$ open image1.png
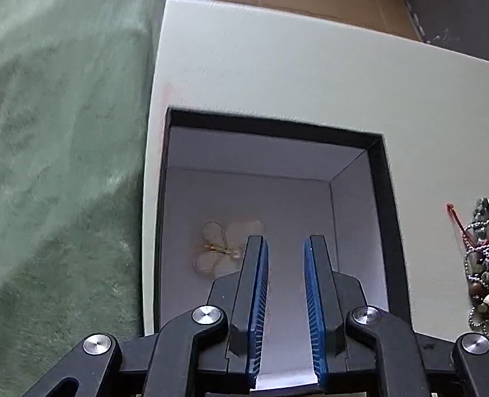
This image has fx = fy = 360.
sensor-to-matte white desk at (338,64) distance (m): 0.252
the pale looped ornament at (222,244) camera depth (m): 0.185
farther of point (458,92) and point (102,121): point (458,92)
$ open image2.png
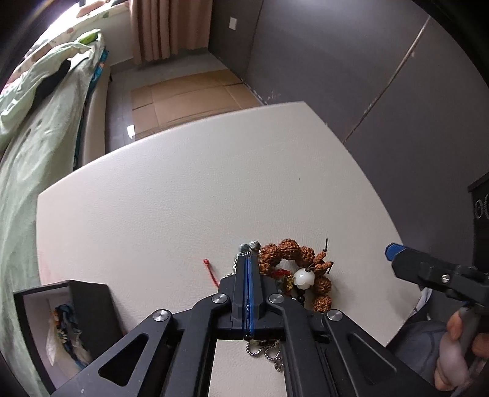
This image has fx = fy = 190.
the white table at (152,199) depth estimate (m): 0.167
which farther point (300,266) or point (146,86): point (146,86)
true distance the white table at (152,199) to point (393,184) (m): 0.631
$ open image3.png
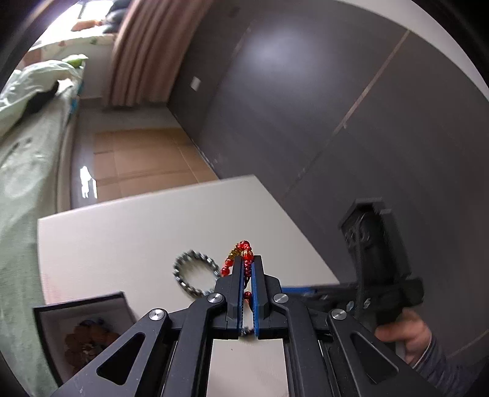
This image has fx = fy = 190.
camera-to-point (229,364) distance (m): 0.164
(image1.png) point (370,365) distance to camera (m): 0.071
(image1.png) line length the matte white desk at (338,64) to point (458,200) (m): 0.140
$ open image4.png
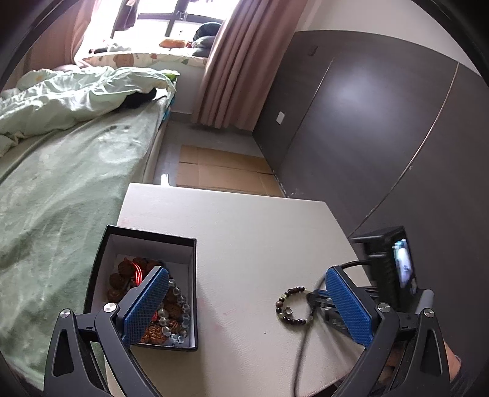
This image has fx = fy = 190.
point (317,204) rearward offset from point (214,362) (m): 0.276
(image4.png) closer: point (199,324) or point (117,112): point (199,324)
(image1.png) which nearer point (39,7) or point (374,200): point (374,200)
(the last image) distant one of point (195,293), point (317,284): point (317,284)
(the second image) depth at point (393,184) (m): 0.456
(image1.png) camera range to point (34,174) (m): 0.177
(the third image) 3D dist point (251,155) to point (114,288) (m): 0.814
